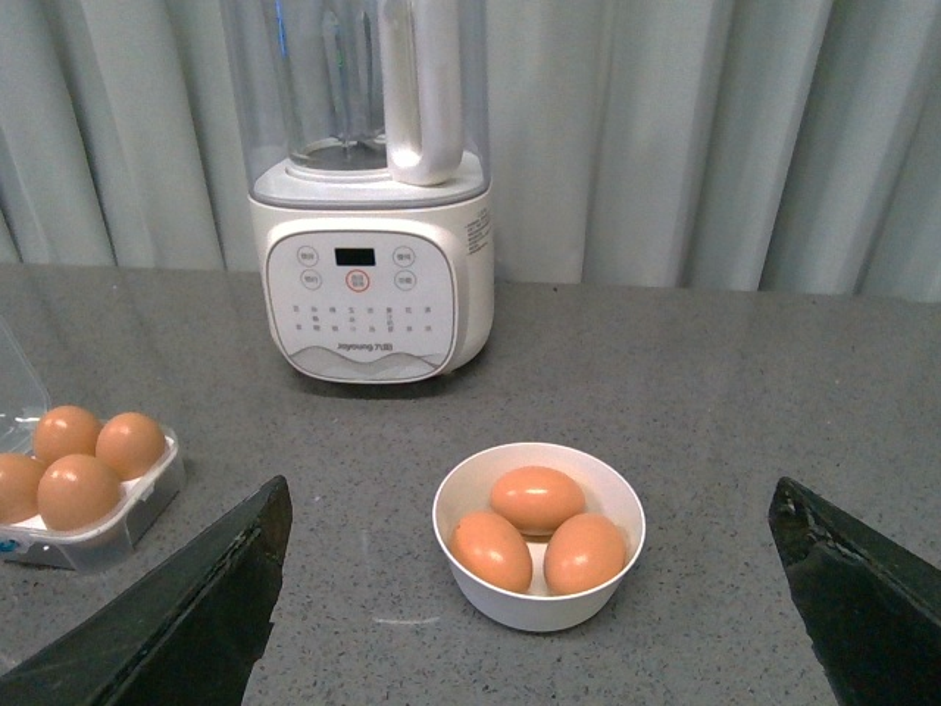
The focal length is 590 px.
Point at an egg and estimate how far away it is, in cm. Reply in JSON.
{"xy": [485, 544], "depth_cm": 31.3}
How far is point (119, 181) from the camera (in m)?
0.722
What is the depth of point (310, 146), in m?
0.502
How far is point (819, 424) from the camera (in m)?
0.472
